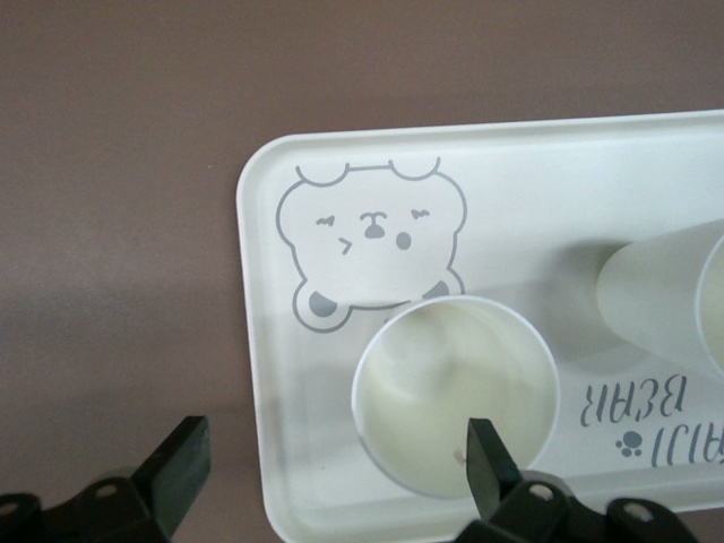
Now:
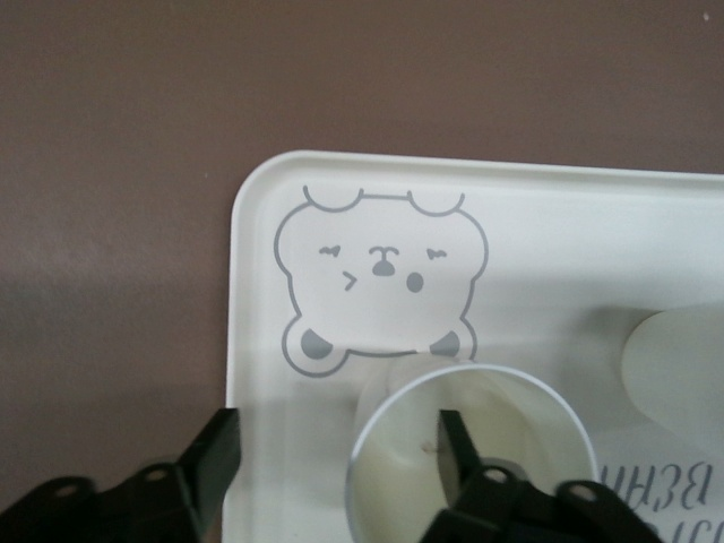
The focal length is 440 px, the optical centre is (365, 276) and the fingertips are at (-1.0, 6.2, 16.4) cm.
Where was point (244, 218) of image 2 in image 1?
[248, 200]
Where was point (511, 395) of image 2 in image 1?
[494, 329]
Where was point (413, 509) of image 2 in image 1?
[419, 430]
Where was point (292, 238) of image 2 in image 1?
[291, 213]
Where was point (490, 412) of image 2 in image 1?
[477, 346]
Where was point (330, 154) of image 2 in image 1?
[316, 135]
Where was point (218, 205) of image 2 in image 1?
[224, 191]
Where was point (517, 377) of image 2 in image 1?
[494, 310]
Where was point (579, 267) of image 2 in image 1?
[550, 212]
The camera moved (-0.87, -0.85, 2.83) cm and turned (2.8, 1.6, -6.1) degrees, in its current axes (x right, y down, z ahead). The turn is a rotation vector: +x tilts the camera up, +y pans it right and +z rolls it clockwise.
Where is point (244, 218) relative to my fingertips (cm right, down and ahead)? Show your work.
In image 1: (248, 200)
Lens distortion: small
Without the rotation = (248, 200) rotated by (-2.8, -1.6, 6.1) degrees = (243, 209)
Parallax in y = 209 - 218 = -9 px, too small to triangulate
Estimated depth ≈ 20.0 cm
Right of the camera = (x - centre x) × depth / focal length = (244 - 365) × 20.0 / 440 = -5.5 cm
Down from the camera = (y - centre y) × depth / focal length = (218 - 276) × 20.0 / 440 = -2.6 cm
From the fingertips = (right, down, depth) - fingertips = (-5.5, -2.6, 20.0) - (-1.0, 6.2, 16.4) = (-4.5, -8.8, 3.6) cm
Would closing now pinch that exact spot? no
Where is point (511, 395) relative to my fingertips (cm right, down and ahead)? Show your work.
In image 1: (494, 329)
Lens distortion: small
Without the rotation = (494, 329) rotated by (-2.8, -1.6, 6.1) degrees = (474, 363)
Parallax in x = 474 - 511 = -37 px
Pixels from centre = 474 - 365 = 109 px
Depth = (focal length × move right - pixels from centre × move ahead) / parallax = (440 × (-0.87) - 109 × 2.83) / (-37) = (-382.8 - 308.47) / (-37) = -691.27 / (-37) = 18.7 cm
Right of the camera = (x - centre x) × depth / focal length = (511 - 365) × 18.7 / 440 = 6.2 cm
Down from the camera = (y - centre y) × depth / focal length = (395 - 276) × 18.7 / 440 = 5.1 cm
From the fingertips = (right, down, depth) - fingertips = (6.2, 5.1, 18.7) - (-1.0, 6.2, 16.4) = (7.2, -1.1, 2.3) cm
Would closing now pinch that exact spot? no
